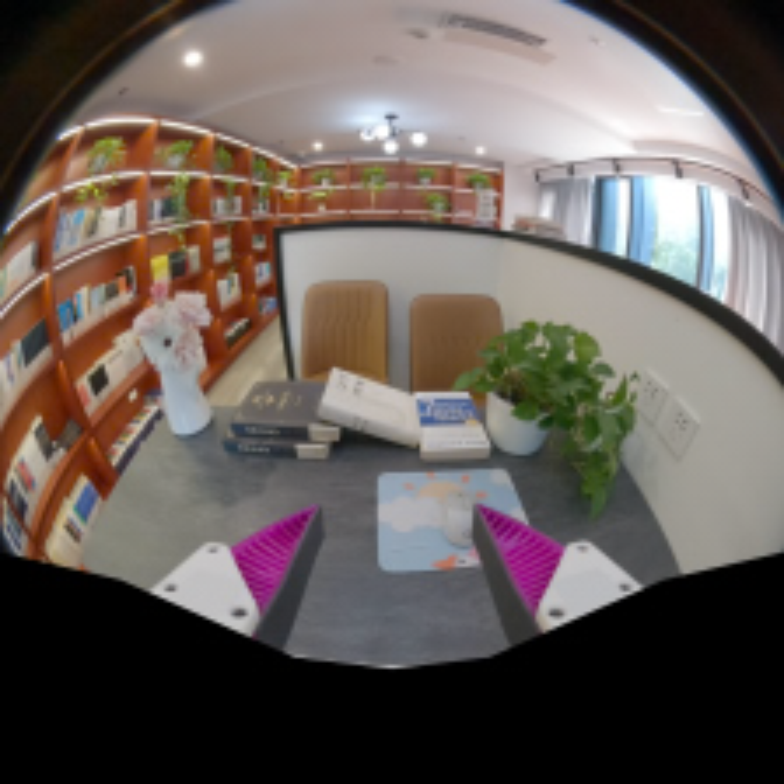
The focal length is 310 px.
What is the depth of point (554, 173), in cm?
272.9
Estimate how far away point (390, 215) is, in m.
4.06
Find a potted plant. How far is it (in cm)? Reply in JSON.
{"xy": [537, 379], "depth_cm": 43.4}
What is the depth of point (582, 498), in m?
0.49
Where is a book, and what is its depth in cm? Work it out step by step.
Pixel: (351, 400)
Opposite edges: (327, 392), (417, 422)
Apparent span = √((417 − 327)² + (422 − 392)²) = 95 px
Physical span ≈ 19.6 cm
Depth = focal length × physical span ÷ apparent span = 310 × 19.6 ÷ 95 = 64.0 cm
